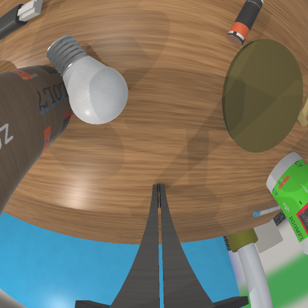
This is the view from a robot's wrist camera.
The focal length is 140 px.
Operator: Do you know how far the fingertips are from the pencil at pixel <265, 210>?
Robot: 21.1 centimetres.
